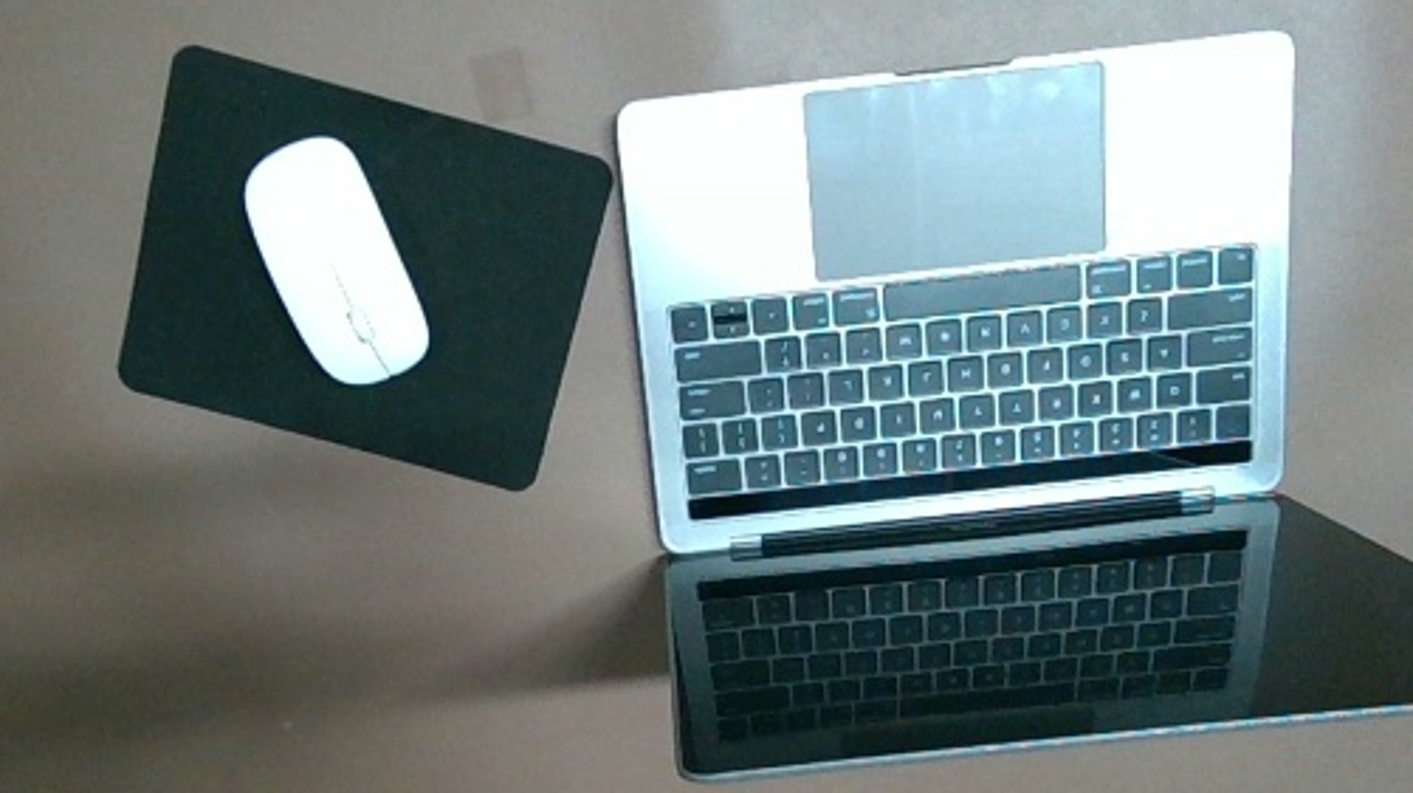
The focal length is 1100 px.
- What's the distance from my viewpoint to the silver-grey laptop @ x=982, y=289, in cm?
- 50.5 cm
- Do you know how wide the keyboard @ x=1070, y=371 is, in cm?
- 9.9 cm
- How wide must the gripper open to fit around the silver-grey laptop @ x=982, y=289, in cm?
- 20.6 cm
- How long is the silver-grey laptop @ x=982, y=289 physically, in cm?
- 30.3 cm
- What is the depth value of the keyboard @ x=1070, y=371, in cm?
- 51.4 cm
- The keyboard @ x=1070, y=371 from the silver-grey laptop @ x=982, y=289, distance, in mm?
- 58 mm
